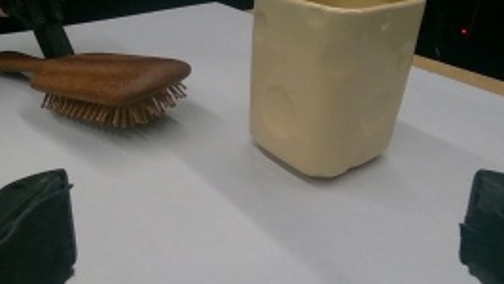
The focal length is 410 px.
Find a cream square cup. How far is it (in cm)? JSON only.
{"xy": [334, 25], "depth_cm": 20.9}
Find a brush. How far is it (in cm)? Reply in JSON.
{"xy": [114, 89], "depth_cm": 28.7}
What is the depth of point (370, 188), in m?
0.264
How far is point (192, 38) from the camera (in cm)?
52.6
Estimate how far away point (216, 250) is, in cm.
21.6
